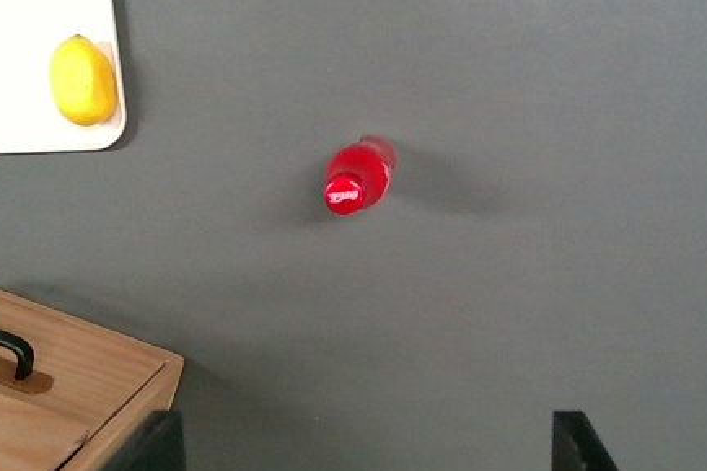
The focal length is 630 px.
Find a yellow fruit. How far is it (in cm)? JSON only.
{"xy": [83, 80], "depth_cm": 56.7}
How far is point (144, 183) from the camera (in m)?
0.63
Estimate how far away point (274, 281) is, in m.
0.65
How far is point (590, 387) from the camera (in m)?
0.67
